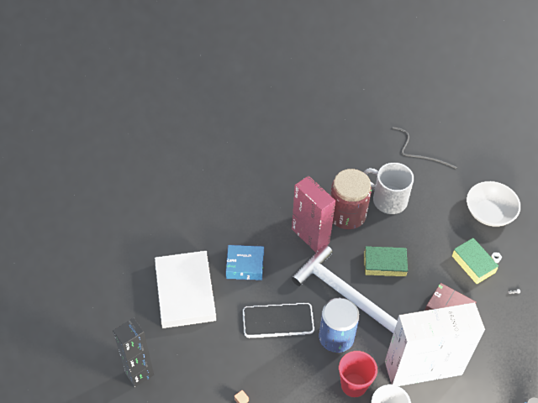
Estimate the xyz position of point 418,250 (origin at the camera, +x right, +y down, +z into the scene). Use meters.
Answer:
(0.337, 0.111, 1.916)

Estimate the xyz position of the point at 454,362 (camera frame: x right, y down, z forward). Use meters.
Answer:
(0.367, 0.319, 1.680)

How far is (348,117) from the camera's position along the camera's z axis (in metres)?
2.139

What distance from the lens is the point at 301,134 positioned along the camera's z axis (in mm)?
2105

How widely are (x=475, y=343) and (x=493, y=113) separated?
0.747 m

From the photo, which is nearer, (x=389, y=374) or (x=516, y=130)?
(x=389, y=374)

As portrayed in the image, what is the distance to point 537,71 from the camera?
2241mm

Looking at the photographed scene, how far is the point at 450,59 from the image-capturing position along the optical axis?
7.424ft

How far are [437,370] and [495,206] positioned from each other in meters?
0.475

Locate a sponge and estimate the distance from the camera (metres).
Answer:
[475, 260], 1.868 metres

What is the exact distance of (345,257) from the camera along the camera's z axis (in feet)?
6.241

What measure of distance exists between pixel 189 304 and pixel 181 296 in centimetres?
2.5

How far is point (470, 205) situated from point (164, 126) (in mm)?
767

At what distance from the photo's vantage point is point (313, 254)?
6.249 feet

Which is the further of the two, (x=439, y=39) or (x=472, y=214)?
(x=439, y=39)

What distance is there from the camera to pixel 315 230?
72.60 inches

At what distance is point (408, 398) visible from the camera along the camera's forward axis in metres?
1.620

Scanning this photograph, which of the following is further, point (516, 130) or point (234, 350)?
point (516, 130)
